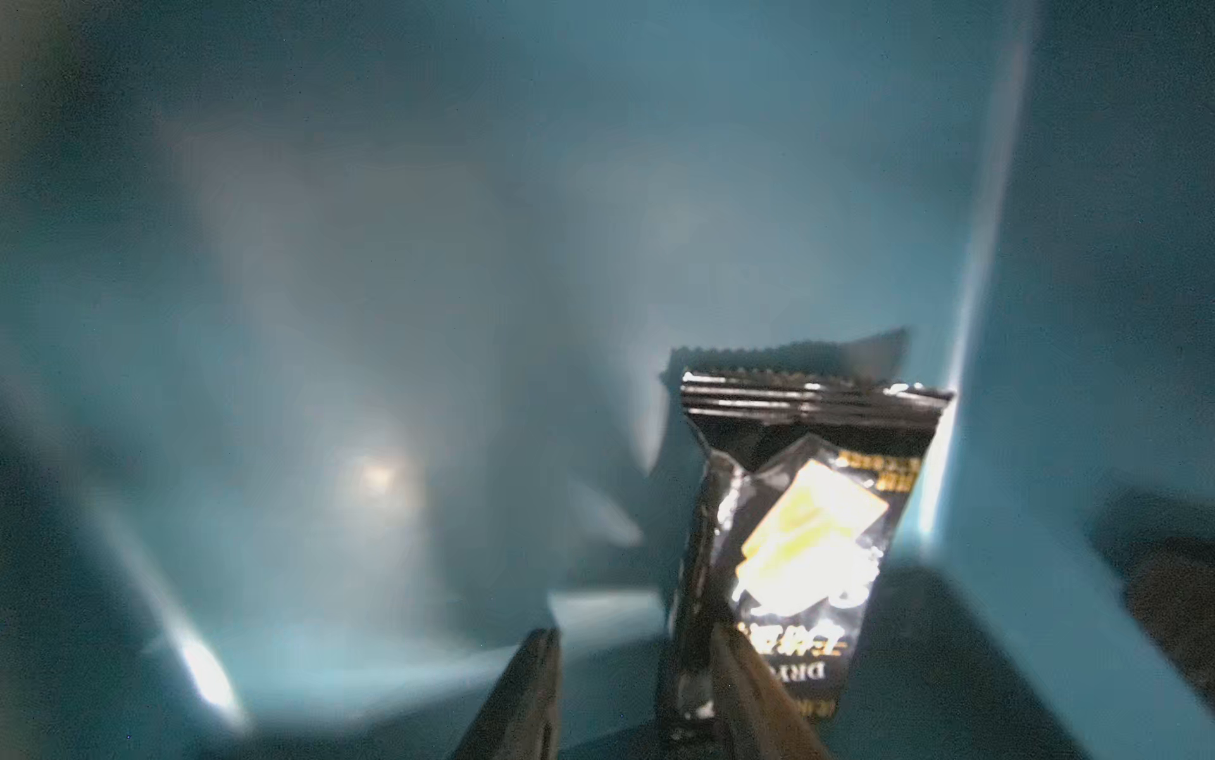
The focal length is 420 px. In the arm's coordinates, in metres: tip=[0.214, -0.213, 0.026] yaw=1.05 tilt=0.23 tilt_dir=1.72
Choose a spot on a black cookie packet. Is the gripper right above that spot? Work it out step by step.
Black cookie packet: pixel (816, 447)
Where the gripper would land: (608, 590)
Gap right in the image ≈ 0.041 m
Gap up in the image ≈ 0.041 m
Image right, in the arm's axes = (cos(yaw), sin(yaw)) = (cos(1.05), sin(1.05)) = (0.498, 0.867)
Image up, in the arm's axes = (-sin(yaw), cos(yaw)) = (-0.867, 0.498)
Move = gap right · image right + gap up · image up = 0.041 · (0.498, 0.867) + 0.041 · (-0.867, 0.498) = (-0.015, 0.056) m
New position = tip + move = (0.214, -0.213) + (-0.015, 0.056) = (0.199, -0.157) m
Length of the move = √((-0.015)² + 0.056²) = 0.058 m
Lined up (within 0.02 m)? 0.058 ≥ 0.02, so no
